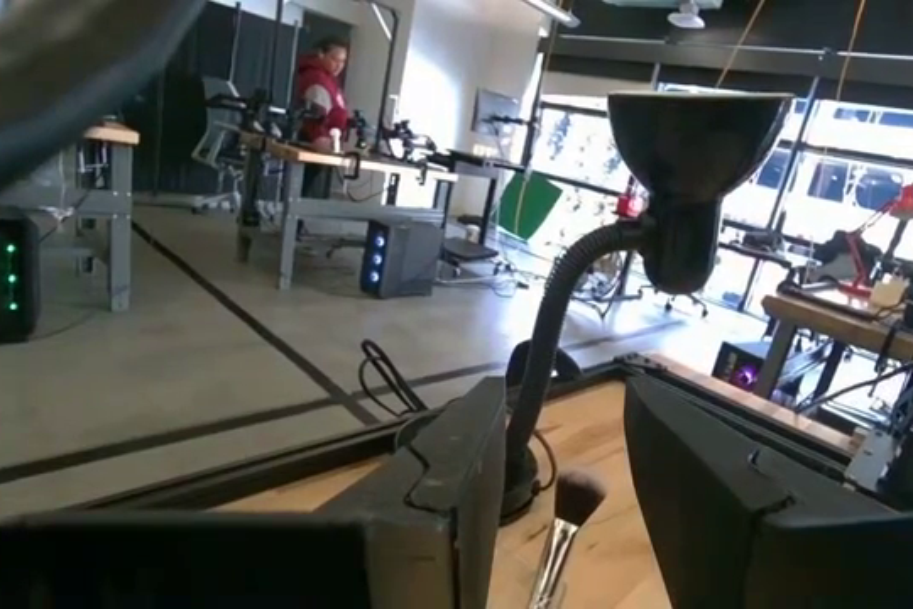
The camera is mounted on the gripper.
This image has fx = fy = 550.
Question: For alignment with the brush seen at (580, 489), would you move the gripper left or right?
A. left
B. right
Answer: B.

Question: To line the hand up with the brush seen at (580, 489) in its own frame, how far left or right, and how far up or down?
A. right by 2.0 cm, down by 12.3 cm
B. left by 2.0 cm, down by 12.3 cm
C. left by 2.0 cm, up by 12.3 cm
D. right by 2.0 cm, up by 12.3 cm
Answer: A.

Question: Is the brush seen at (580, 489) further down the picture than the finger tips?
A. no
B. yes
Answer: B.

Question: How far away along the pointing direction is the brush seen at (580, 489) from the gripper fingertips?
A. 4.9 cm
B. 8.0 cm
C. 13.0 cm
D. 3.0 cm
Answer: C.

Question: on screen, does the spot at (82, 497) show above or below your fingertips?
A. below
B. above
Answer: A.

